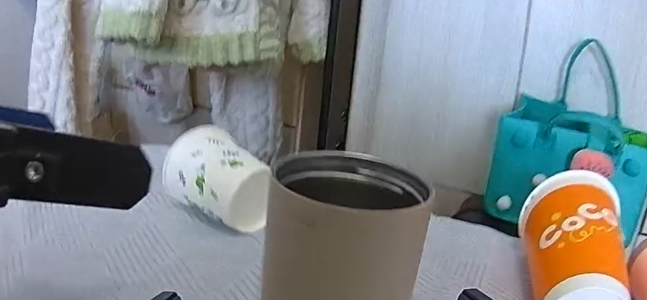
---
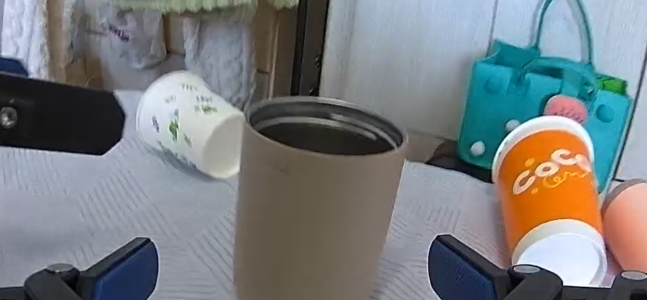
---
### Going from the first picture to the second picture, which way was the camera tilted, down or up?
Down.

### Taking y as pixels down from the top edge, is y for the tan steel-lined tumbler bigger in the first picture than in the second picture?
Yes.

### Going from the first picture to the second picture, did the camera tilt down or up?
Down.

